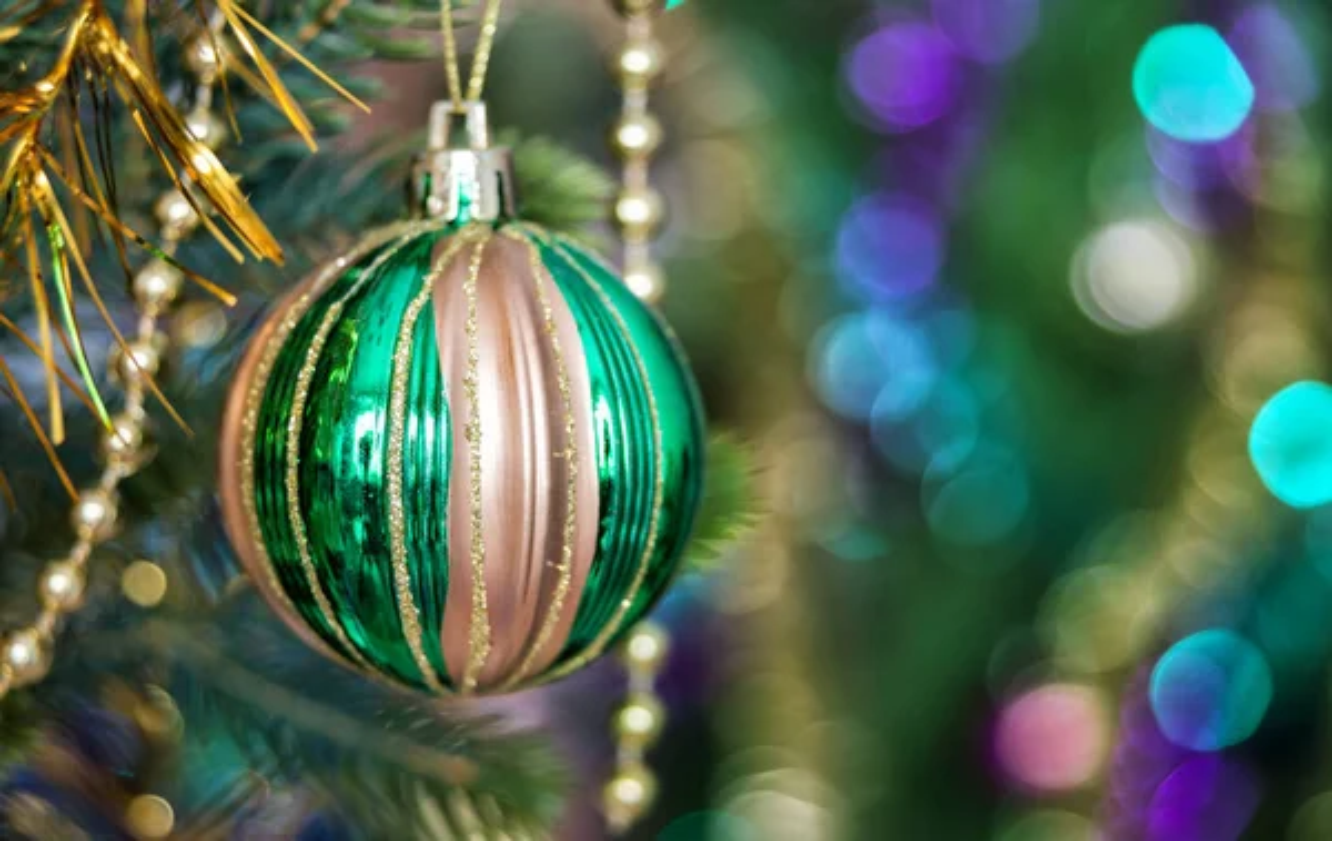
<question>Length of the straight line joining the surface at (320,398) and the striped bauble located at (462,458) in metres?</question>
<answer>about 0.020 m</answer>
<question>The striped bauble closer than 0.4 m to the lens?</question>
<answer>yes</answer>
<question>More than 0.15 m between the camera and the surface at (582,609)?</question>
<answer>yes</answer>
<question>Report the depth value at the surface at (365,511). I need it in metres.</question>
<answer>about 0.246 m</answer>
